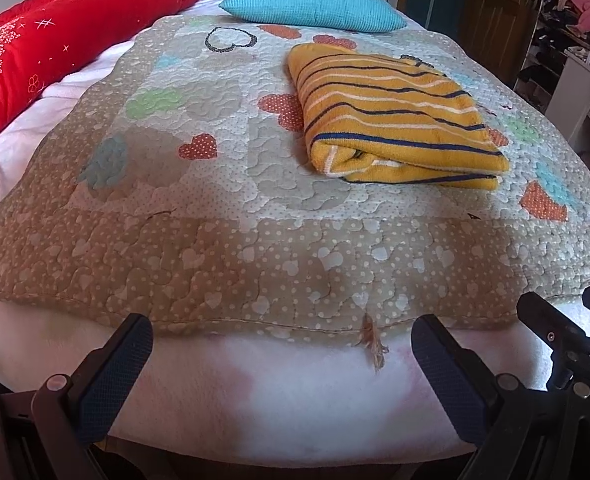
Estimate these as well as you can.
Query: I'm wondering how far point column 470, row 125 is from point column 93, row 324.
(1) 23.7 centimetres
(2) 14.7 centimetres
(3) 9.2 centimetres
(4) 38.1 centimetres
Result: (4)
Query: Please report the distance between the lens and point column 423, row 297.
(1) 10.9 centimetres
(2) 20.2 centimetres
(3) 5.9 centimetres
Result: (2)
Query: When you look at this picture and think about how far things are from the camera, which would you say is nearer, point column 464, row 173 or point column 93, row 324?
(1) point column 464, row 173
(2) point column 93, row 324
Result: (2)
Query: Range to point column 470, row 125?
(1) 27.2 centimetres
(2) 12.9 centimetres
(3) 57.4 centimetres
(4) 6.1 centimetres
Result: (1)
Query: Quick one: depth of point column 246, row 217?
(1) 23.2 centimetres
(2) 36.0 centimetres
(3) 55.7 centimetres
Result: (1)
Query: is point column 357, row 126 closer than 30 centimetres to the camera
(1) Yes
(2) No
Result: (1)
